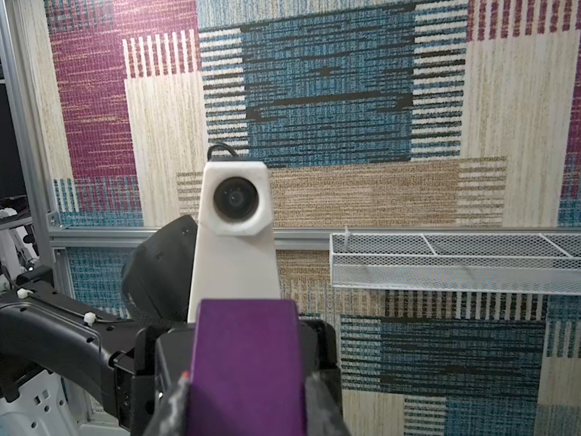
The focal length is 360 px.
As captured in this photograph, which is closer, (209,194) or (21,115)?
(209,194)

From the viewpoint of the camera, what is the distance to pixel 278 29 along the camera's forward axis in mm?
549

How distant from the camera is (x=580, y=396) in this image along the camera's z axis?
0.680 meters

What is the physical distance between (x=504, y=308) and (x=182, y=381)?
673 mm

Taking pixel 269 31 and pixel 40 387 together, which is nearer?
pixel 40 387

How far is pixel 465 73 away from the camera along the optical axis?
0.553 m

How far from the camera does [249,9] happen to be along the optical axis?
0.543 meters

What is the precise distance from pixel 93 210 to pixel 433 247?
0.597 m

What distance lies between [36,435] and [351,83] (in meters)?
0.586

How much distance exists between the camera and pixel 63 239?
0.663m

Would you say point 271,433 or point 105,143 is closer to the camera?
point 271,433

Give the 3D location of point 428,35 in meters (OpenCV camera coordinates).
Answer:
(0.193, -0.246, 0.541)

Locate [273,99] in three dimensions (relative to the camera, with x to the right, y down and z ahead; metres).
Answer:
(-0.030, -0.177, 0.578)

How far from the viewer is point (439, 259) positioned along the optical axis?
0.583m

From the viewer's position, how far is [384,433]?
730 millimetres

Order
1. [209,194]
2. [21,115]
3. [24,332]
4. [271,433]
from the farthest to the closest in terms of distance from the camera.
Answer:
[21,115] → [24,332] → [209,194] → [271,433]

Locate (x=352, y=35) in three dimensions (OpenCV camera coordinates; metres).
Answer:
(0.088, -0.254, 0.546)

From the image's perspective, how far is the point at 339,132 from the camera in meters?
0.587

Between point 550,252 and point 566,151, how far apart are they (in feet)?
0.450

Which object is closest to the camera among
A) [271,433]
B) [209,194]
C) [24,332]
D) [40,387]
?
[271,433]

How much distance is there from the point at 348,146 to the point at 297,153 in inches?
3.20

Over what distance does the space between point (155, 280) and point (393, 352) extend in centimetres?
53.8

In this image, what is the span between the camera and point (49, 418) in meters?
0.391
